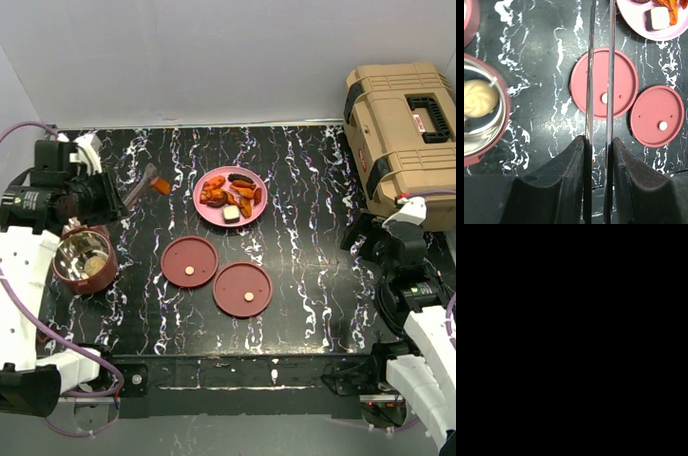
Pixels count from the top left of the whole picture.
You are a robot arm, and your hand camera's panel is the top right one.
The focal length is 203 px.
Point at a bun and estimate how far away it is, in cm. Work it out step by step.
Position in the image: (477, 97)
Edges: (475, 79), (475, 117)
Size in pixels = 117 − 79 = 38 px
Real size ≈ 6.0 cm
Depth = focal length × real size ÷ size in pixels = 203 × 6.0 ÷ 38 = 32.1 cm
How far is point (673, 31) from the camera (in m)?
0.429
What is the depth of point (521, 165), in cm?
39.1
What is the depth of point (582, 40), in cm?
38.3
